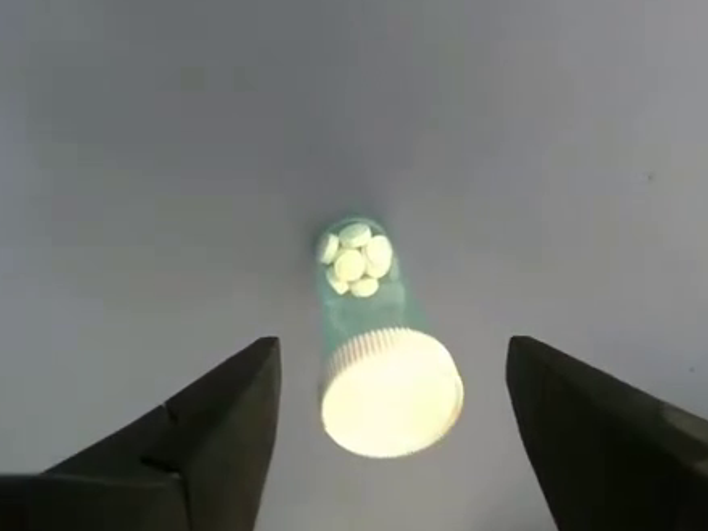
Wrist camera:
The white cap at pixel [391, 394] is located 1.5 cm from the end effector's fingertips.
